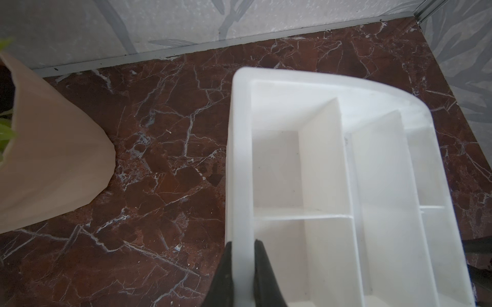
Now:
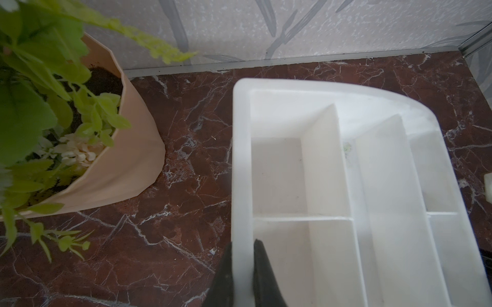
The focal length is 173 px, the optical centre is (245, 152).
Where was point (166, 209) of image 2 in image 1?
[123, 212]
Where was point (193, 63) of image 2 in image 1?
[139, 51]
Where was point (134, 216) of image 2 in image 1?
[88, 225]
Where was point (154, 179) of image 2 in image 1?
[106, 183]
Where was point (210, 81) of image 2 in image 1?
[159, 70]
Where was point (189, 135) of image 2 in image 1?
[141, 132]
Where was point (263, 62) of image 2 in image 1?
[218, 44]
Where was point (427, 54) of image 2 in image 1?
[383, 22]
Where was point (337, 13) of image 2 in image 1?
out of view
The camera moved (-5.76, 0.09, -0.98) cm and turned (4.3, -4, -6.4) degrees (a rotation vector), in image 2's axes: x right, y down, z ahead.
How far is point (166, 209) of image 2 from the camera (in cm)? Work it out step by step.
Match in image 1: (123, 212)
Lens distortion: small
Without the rotation = (123, 212) rotated by (-4.3, 4, 6.4) degrees = (131, 211)
Parallax in x = 131 − 166 = -35 px
Pixels from centre = 131 − 245 = -114 px
Depth = (focal length × move right − pixels from centre × move ahead) / parallax = (173 × (-5.76) − (-114) × (-0.98)) / (-35) = (-996.48 − 111.72) / (-35) = -1108.2 / (-35) = 31.7 cm
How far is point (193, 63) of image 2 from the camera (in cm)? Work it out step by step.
Match in image 1: (139, 51)
Lens distortion: small, but non-square pixels can throw off triangulation
Estimated depth ≈ 42.4 cm
